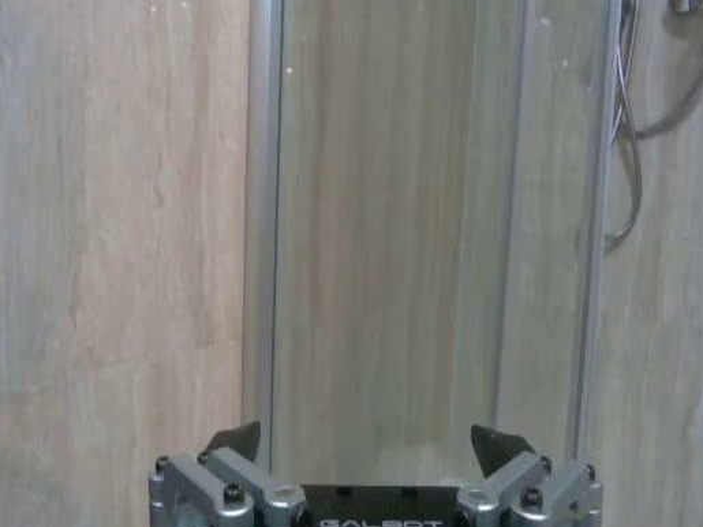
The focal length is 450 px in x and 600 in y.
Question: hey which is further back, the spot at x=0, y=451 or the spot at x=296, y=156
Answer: The spot at x=296, y=156

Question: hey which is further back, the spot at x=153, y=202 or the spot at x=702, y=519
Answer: The spot at x=702, y=519

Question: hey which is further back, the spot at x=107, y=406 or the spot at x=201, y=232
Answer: The spot at x=201, y=232

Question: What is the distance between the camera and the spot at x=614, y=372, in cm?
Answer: 105.5 cm

